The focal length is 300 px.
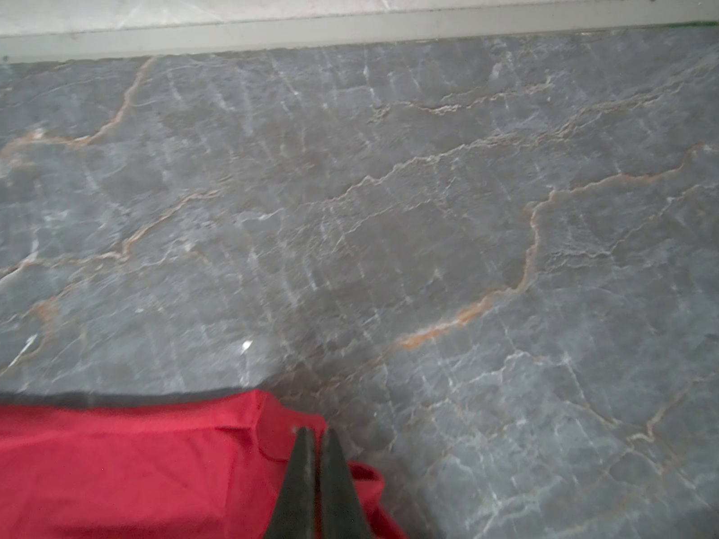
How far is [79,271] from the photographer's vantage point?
0.14 m

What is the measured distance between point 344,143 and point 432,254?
0.253 ft

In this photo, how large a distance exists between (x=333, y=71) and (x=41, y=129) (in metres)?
0.17

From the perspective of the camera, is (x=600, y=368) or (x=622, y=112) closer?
(x=600, y=368)

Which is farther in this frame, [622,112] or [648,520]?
[622,112]

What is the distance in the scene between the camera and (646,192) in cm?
19.7

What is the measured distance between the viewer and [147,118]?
0.515 ft

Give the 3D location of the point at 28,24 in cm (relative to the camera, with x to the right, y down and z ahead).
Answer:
(-20.5, -14.4, 16.1)

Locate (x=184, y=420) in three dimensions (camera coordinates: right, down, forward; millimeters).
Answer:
(-86, 69, 137)

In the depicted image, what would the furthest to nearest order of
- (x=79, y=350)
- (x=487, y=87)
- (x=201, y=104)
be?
(x=487, y=87) > (x=201, y=104) > (x=79, y=350)

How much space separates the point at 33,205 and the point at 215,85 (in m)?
0.12

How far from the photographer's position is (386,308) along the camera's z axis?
0.16m

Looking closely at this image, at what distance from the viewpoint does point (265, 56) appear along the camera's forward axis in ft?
0.57

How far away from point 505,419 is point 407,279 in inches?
3.27

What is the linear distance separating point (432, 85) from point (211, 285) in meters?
0.17

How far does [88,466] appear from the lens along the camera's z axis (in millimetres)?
128

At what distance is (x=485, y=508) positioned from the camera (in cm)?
15.9

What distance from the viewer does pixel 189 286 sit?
0.15 meters

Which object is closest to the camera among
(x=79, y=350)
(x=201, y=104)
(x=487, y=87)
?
(x=79, y=350)

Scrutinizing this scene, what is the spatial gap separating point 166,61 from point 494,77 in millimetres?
194

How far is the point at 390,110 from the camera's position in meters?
0.18

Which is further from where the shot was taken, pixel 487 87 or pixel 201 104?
pixel 487 87

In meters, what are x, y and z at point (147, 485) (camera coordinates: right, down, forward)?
(-0.102, 0.097, 0.132)
